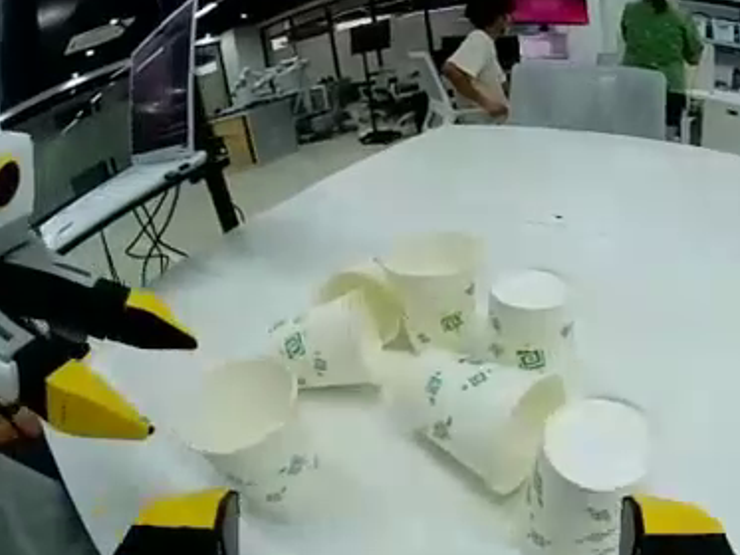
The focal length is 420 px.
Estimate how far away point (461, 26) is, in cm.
428.1
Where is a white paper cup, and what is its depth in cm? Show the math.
Position in the image: (366, 278)
Endpoints: (336, 275), (402, 316)
Size in pixels = √((402 - 336)² + (316 - 275)²) = 78 px
Physical size ≈ 6.4 cm
Depth = focal length · physical size / size in pixels = 420 · 6.4 / 78 = 34.5 cm
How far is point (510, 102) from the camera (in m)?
1.09
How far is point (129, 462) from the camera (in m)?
0.27
